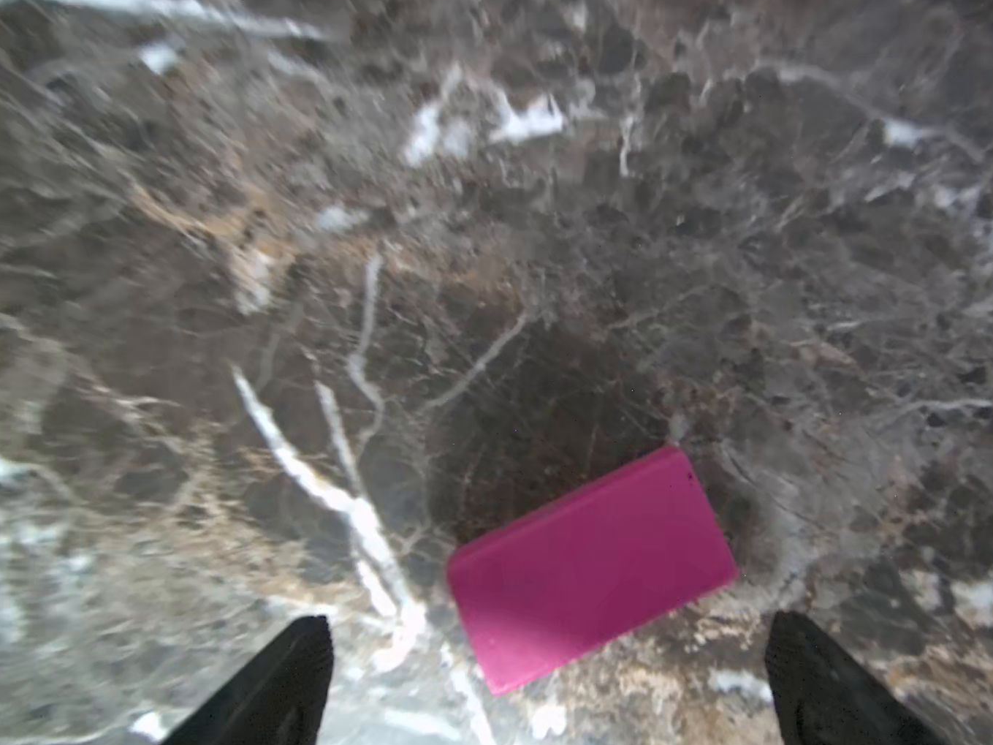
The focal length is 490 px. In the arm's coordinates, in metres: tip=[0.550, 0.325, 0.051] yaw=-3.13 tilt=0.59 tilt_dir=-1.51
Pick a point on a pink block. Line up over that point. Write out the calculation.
Pink block: at (618, 553)
Going straight down, the gripper lands at: (546, 612)
Gap right in the picture ≈ 0.016 m
Gap up in the picture ≈ 0.012 m
Picture right, in the arm's axes = (cos(yaw), sin(yaw)) = (cos(-3.13), sin(-3.13)) = (-1.000, -0.012)
Picture up, in the arm's axes = (-sin(yaw), cos(yaw)) = (0.012, -1.000)
Move = gap right * picture right + gap up * picture up = 0.016 * (-1.000, -0.012) + 0.012 * (0.012, -1.000) = (-0.016, -0.012) m
Goal = tip + move = (0.550, 0.325) + (-0.016, -0.012) = (0.534, 0.313) m
Length of the move = sqrt((-0.016)^2 + (-0.012)^2) = 0.02000 m
Already lined up (within 0.02 m)? 0.02000 >= 0.02, so no
